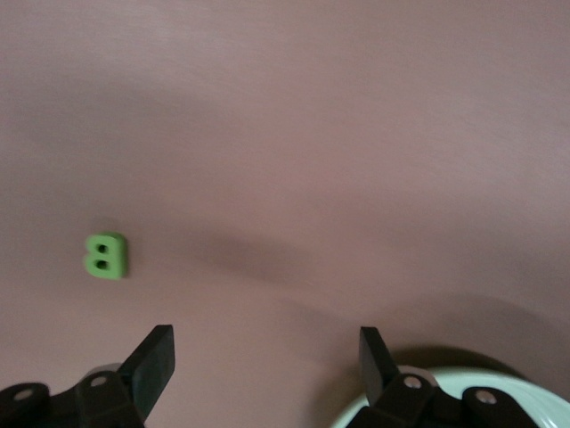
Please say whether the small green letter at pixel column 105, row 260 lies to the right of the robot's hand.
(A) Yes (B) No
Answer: B
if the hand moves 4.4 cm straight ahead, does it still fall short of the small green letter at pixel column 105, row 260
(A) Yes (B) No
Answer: A
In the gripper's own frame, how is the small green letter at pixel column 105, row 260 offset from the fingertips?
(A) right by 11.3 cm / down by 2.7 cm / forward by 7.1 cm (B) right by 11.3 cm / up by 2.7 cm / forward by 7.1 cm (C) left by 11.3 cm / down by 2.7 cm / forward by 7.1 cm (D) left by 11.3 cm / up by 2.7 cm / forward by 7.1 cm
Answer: D
